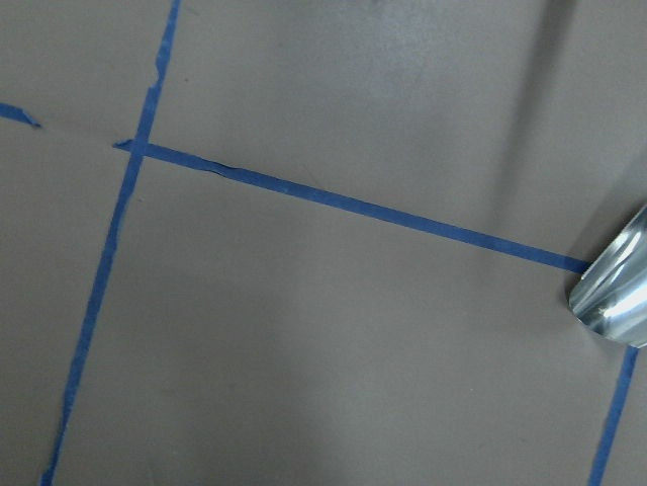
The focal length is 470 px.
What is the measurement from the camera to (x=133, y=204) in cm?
34.8

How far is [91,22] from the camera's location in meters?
0.345

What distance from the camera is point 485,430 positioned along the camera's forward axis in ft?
1.171

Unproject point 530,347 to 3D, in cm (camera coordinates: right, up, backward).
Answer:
(15.7, -8.1, -35.6)

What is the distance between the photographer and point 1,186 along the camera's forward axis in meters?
0.346

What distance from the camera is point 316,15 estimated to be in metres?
0.349

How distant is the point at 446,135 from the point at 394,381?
0.190 m

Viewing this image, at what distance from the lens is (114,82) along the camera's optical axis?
0.346 meters

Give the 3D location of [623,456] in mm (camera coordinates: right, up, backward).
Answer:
(231, -166, -359)

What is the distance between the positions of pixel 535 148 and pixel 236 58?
235mm

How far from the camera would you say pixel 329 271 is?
35.3cm

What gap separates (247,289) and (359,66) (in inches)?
7.36

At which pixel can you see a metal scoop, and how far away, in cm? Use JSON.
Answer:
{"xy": [617, 289], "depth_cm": 34.3}

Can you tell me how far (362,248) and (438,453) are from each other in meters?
0.166

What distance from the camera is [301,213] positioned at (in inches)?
13.83
